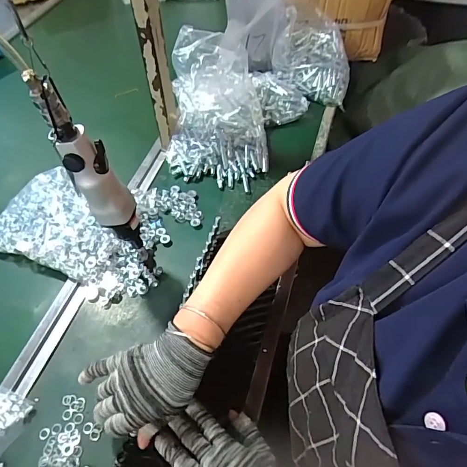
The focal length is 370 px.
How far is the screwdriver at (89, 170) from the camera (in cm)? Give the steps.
Edge pixels: (32, 69), (134, 247)
True size across the line of sight ≈ 25.2 cm
Size in the image = √((134 - 32)² + (247 - 69)²) = 205 px
Depth = focal length × true size / size in the image = 370 × 25.2 / 205 = 45.5 cm
